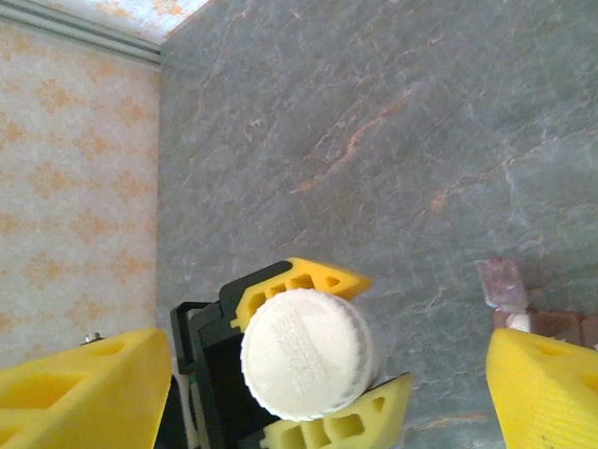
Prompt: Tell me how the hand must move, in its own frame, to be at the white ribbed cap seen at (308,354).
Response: 0.7 cm to the left; 3.0 cm down; 2.6 cm forward

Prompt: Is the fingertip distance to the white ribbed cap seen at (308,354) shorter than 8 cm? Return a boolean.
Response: True

